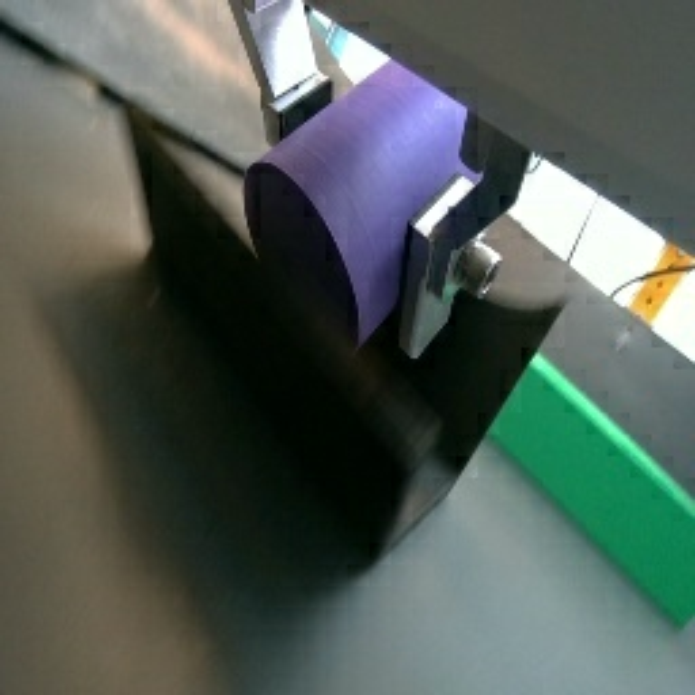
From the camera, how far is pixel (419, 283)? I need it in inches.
Its depth is about 4.6 inches.
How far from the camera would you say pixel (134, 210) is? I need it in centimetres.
The camera is 18.3 centimetres from pixel (134, 210).
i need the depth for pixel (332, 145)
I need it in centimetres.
It's roughly 10.8 centimetres from the lens.
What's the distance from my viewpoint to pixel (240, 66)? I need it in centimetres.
Pixel (240, 66) sits about 40.8 centimetres away.
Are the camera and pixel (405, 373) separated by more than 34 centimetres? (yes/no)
No.
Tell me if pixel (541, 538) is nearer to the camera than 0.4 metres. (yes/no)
Yes.
